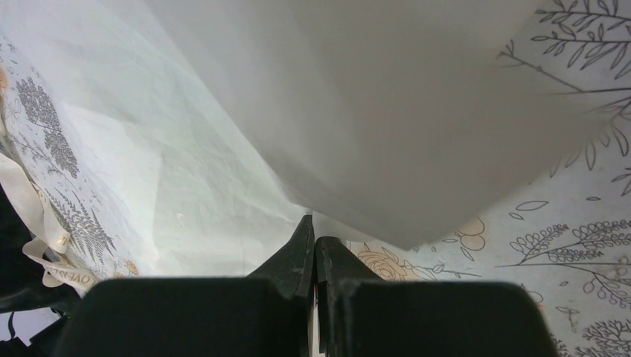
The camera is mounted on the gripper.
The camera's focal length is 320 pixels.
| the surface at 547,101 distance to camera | 4 inches. |
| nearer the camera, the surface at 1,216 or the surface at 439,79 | The surface at 439,79. |
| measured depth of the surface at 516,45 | 4 inches. |
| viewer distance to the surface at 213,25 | 6 inches. |
